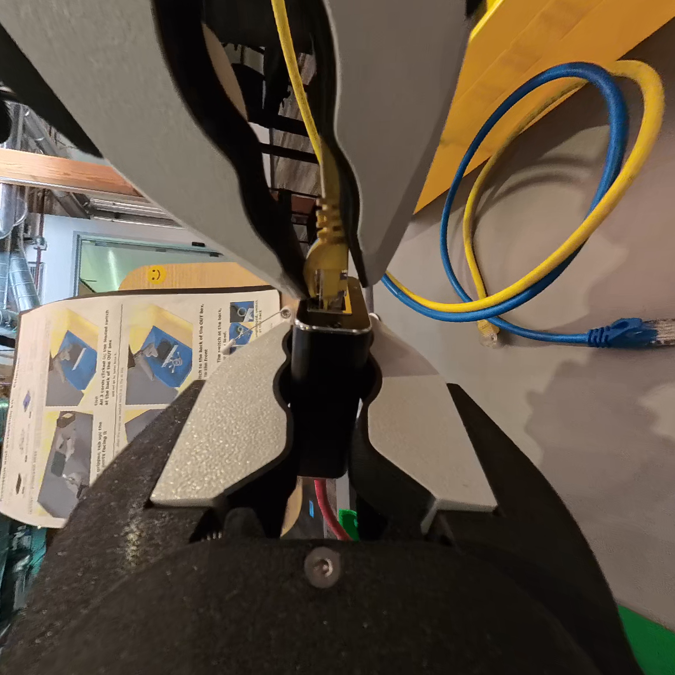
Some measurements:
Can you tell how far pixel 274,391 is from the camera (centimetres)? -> I'd say 8.8 cm.
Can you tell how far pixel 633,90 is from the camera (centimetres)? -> I'd say 18.9 cm.
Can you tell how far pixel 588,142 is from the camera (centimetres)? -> I'd say 21.1 cm.
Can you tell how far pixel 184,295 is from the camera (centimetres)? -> I'd say 39.6 cm.
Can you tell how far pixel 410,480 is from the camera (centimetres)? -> I'd say 6.6 cm.
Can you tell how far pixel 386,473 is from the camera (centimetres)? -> I'd say 6.8 cm.
